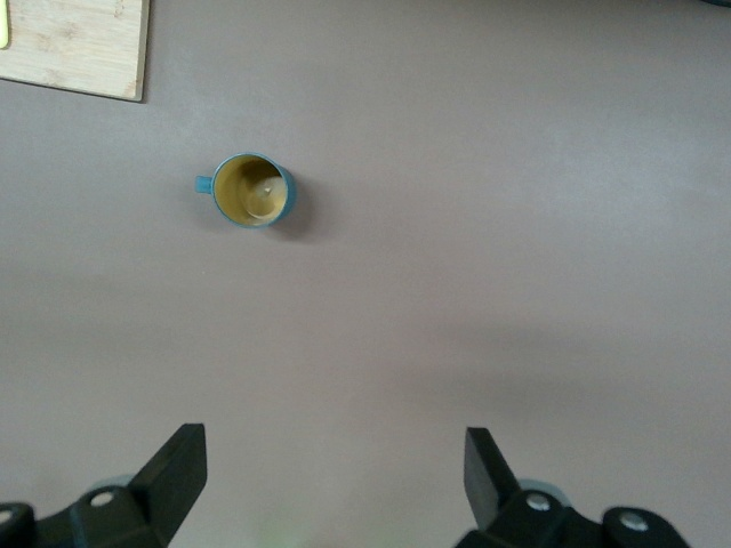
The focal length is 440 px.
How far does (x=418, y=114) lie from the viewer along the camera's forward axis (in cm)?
55.8

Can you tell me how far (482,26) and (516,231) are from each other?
0.848 feet

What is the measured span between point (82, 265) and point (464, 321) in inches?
20.32

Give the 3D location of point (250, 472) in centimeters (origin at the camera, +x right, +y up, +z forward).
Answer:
(-17.0, -28.4, 63.6)

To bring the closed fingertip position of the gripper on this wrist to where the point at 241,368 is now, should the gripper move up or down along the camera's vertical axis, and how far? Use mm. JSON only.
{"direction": "down", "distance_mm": 68}

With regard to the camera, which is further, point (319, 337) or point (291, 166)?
point (319, 337)

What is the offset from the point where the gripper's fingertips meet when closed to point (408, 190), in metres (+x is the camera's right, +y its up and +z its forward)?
(0.063, 0.171, 0.410)

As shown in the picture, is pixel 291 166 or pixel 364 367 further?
pixel 364 367

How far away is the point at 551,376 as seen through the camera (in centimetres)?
61.9

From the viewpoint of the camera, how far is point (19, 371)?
1.982ft

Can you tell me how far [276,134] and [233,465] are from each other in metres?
0.466

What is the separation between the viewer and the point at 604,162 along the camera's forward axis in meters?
0.572

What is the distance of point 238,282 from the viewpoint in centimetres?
59.0

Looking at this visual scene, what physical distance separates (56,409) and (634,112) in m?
0.876

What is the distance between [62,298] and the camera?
23.18 inches

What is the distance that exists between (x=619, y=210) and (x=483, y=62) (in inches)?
10.38

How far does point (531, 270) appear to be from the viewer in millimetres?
593

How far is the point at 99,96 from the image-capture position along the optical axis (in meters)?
0.547

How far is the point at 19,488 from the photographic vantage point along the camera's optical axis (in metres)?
0.633

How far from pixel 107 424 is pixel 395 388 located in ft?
1.345

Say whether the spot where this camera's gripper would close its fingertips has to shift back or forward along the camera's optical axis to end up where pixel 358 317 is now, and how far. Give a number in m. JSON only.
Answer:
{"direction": "forward", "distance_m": 0.437}

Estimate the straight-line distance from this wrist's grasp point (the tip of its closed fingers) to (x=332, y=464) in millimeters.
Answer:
520

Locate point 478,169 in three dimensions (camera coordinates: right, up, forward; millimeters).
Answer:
(142, 137, 571)

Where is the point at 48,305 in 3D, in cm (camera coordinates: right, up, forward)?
(-43.1, -4.0, 59.0)
